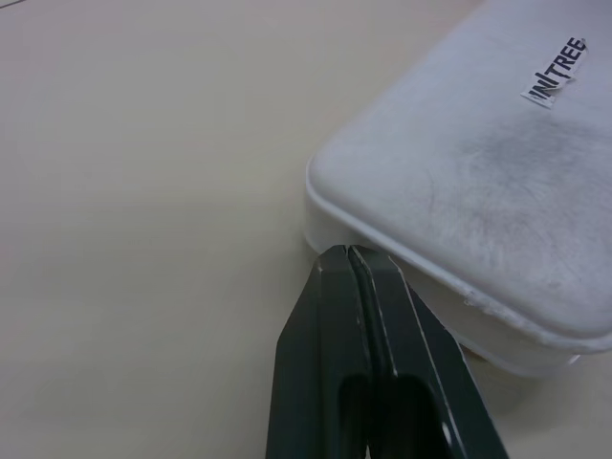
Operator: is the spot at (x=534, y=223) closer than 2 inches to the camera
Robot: no
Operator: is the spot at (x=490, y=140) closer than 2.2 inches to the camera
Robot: no
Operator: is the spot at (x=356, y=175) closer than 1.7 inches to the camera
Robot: no
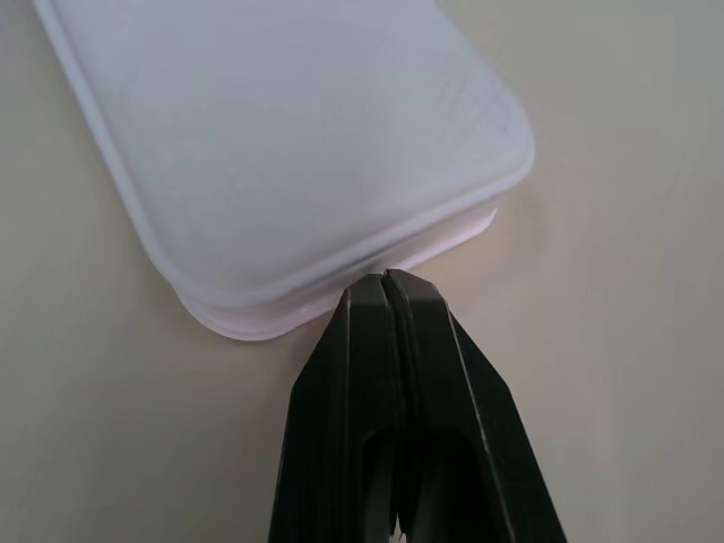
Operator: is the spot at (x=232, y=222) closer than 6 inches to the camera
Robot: yes
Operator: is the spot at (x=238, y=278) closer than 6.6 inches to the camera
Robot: yes
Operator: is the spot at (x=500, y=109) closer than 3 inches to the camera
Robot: no
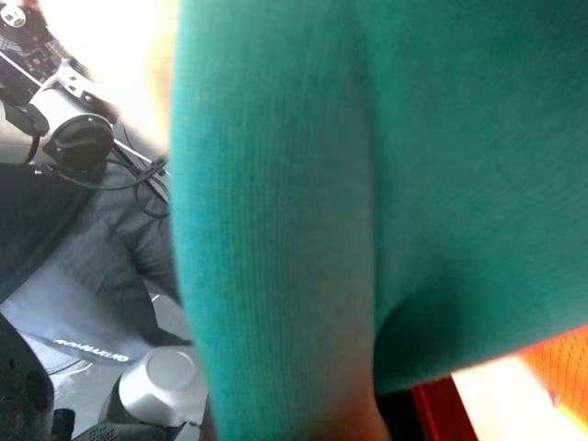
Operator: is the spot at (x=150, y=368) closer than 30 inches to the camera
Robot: yes
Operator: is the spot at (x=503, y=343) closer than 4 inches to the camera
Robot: yes
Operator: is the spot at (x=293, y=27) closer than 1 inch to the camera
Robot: no
